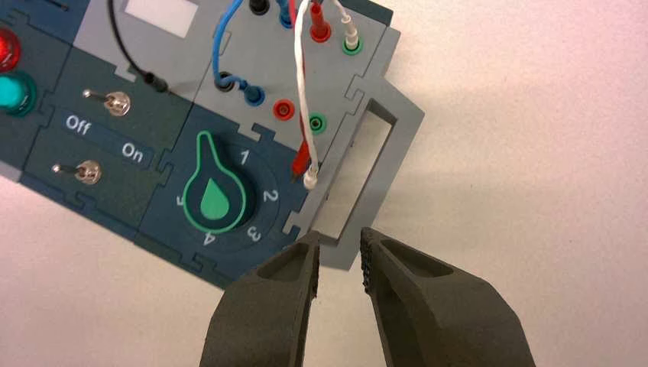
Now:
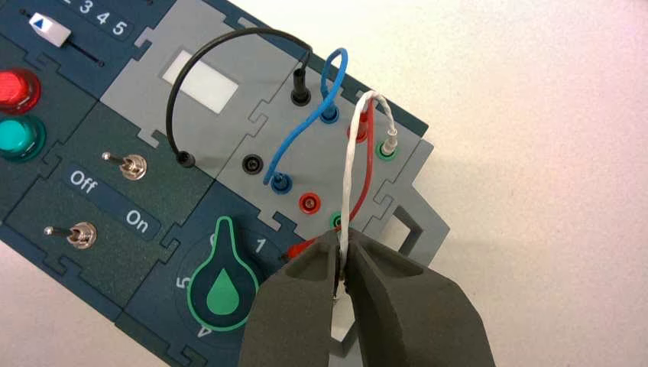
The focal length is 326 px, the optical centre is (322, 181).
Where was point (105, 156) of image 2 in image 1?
[87, 93]
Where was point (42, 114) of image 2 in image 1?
[26, 67]
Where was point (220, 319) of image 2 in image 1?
[216, 223]
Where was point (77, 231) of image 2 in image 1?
[83, 168]
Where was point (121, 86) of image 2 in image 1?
[89, 28]
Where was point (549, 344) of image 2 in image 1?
[551, 224]
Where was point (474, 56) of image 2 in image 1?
out of view
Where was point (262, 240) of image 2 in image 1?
[245, 152]
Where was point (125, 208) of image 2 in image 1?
[120, 142]
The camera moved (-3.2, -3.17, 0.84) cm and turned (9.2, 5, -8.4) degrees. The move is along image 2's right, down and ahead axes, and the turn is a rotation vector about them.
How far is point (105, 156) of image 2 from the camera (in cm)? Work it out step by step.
Same point in image 1: (87, 93)
Lens distortion: small
With the camera's turn undone = (87, 93) rotated by (-9.2, -5, 8.4) degrees = (64, 107)
Shift in y = 107 - 156 = -49 px
Pixels from centre = 107 - 181 = -74 px
Depth = (focal length · move down - pixels from centre · move ahead) / shift = (326 · (-3.17) - (-74) · 0.84) / (-49) = (-1033.42 - (-62.16)) / (-49) = -971.26 / (-49) = 19.8 cm
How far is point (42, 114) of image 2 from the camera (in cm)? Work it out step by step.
Same point in image 1: (26, 67)
Lens distortion: small
With the camera's turn undone = (26, 67) rotated by (-9.2, -5, 8.4) degrees = (6, 71)
Shift in y = 71 - 114 = -43 px
Pixels from centre = 71 - 181 = -110 px
Depth = (focal length · move down - pixels from centre · move ahead) / shift = (326 · (-3.17) - (-110) · 0.84) / (-43) = (-1033.42 - (-92.4)) / (-43) = -941.02 / (-43) = 21.9 cm
